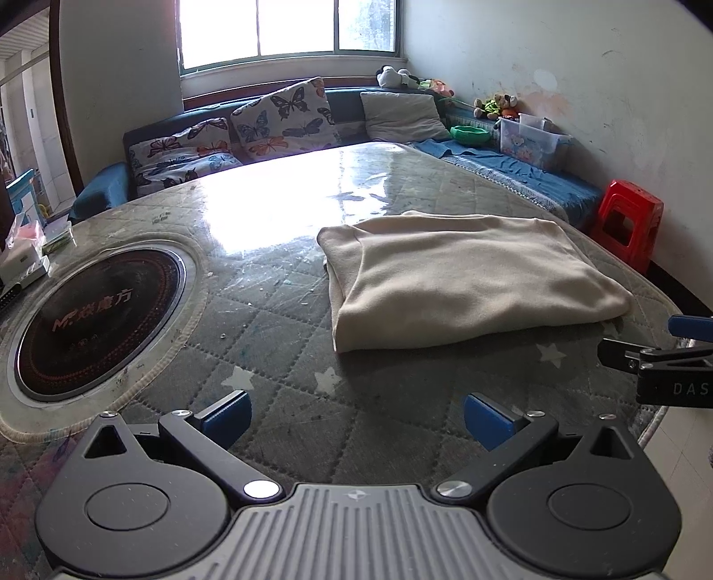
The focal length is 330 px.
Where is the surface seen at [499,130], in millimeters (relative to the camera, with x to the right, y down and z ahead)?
(933, -1215, 1808)

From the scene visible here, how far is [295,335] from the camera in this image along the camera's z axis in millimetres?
247

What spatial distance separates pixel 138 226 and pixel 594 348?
0.582 m

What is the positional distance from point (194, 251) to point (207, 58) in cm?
274.8

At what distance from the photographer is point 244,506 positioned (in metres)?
0.059

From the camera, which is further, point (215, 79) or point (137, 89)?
point (215, 79)

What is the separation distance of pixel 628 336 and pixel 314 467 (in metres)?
0.297

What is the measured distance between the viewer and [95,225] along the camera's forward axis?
43.6 cm

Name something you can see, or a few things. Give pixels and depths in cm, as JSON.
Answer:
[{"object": "cream garment", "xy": [473, 277], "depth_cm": 26.4}, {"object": "round black cooktop", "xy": [98, 321], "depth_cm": 25.6}]

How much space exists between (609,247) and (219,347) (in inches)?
71.41

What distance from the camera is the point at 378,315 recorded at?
223 millimetres

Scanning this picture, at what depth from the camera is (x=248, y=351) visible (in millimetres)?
235

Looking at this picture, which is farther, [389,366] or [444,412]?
[389,366]

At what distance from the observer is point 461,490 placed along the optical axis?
0.061 meters

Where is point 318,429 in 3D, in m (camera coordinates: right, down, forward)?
(-0.024, 0.069, 0.189)

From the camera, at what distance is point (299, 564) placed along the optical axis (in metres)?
0.044

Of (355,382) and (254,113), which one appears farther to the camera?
(254,113)

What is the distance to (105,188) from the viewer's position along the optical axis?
1057 millimetres
